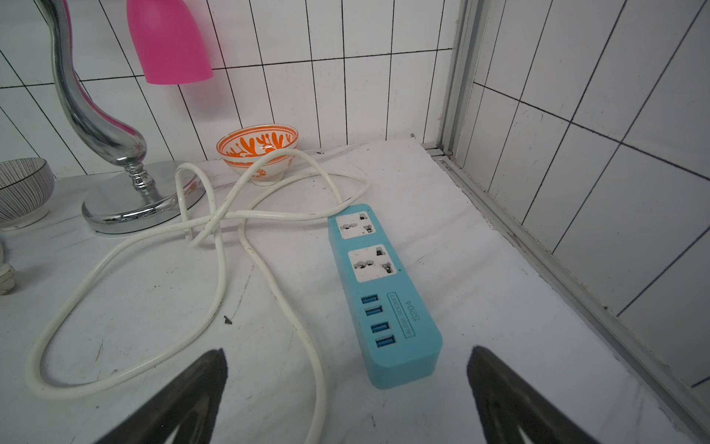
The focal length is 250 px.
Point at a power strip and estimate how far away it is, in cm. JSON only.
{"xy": [400, 341], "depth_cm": 16.0}
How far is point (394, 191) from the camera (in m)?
0.35
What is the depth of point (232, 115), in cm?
41.7
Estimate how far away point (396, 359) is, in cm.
15.1
